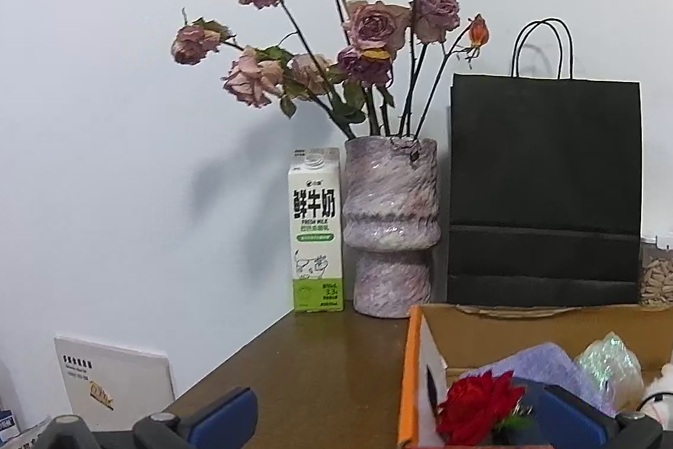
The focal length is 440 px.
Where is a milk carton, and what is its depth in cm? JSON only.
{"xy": [314, 199], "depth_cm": 59.9}
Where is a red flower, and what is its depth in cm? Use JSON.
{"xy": [482, 401], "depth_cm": 24.5}
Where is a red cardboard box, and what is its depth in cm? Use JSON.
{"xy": [452, 340], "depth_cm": 40.8}
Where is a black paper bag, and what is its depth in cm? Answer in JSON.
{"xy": [544, 156], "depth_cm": 52.4}
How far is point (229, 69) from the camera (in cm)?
68.0
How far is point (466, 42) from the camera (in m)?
0.607
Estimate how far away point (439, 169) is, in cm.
63.1
